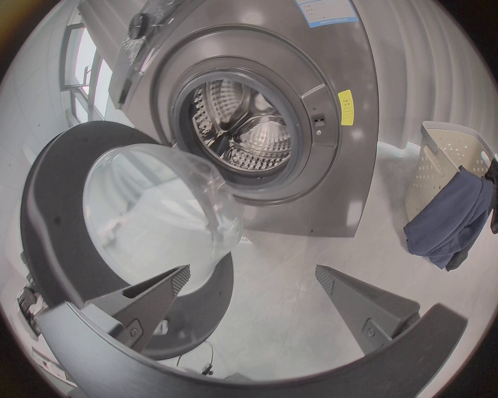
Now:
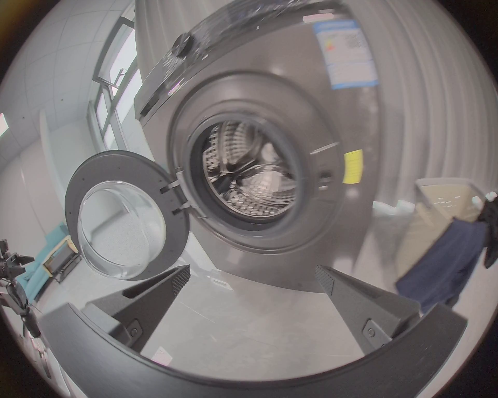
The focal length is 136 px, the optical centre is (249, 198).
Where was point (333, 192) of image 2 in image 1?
[329, 135]
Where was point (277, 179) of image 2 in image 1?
[275, 129]
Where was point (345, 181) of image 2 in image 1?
[342, 123]
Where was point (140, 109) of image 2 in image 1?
[118, 97]
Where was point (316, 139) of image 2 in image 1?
[304, 82]
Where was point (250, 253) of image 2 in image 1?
[261, 207]
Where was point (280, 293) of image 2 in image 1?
[295, 240]
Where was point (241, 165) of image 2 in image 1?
[236, 121]
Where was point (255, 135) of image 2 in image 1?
[242, 88]
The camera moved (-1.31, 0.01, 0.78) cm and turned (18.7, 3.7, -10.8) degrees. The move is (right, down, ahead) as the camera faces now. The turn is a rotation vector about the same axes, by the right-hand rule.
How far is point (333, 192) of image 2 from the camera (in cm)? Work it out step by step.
Same point in image 1: (329, 135)
Lens distortion: too large to triangulate
Depth ≈ 22.2 cm
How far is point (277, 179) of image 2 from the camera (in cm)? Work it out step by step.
Same point in image 1: (275, 129)
Lens distortion: too large to triangulate
Depth ≈ 58.1 cm
